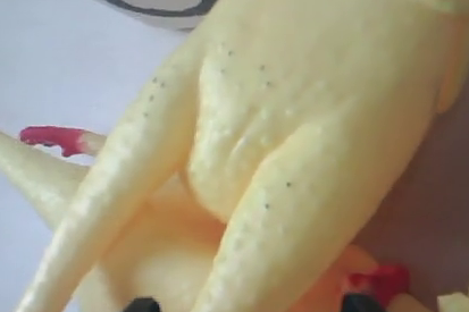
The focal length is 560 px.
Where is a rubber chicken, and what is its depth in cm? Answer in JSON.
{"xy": [289, 114], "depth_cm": 15.2}
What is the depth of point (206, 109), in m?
0.164
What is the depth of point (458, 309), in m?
0.134
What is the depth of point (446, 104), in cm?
17.2
